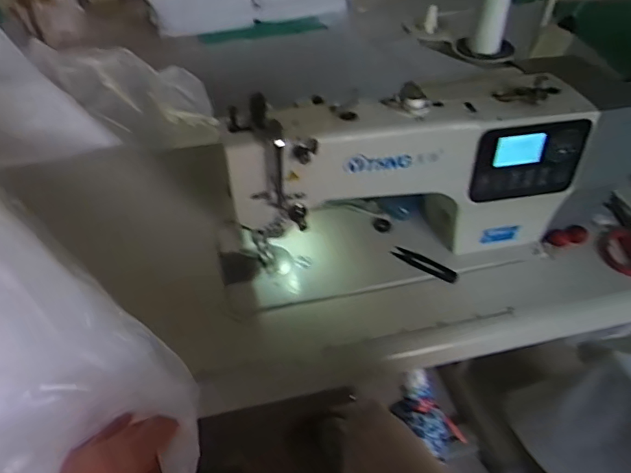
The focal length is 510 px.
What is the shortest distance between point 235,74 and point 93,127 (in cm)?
126.3

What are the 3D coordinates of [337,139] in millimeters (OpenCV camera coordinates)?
(26, -114, 602)

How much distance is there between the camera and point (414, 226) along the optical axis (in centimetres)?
79.8

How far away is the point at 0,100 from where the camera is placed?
0.905m

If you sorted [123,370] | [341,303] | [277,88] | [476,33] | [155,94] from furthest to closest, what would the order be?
[277,88] > [155,94] > [476,33] > [341,303] > [123,370]

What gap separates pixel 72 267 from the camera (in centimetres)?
45.9

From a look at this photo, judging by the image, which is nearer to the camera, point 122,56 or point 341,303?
point 341,303

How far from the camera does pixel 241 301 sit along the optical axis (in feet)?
2.270

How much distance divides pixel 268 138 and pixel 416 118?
181mm

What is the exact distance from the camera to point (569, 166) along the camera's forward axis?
0.665m

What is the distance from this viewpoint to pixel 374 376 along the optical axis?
66.6 cm

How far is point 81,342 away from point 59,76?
52.21 inches

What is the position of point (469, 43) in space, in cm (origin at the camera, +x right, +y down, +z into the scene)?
(32.9, -41.4, 110.6)

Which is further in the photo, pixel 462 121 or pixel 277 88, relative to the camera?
pixel 277 88

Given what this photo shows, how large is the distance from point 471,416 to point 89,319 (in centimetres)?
109.7

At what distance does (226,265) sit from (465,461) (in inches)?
33.04

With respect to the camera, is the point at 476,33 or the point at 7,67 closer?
the point at 7,67

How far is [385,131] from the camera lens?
60.3cm

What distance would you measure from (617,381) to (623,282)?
0.815ft

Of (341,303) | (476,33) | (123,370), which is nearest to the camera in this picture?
(123,370)

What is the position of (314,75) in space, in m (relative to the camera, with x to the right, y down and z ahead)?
(-0.003, -0.558, 1.764)

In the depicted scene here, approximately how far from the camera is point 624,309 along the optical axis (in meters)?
0.742

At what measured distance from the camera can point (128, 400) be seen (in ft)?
1.445
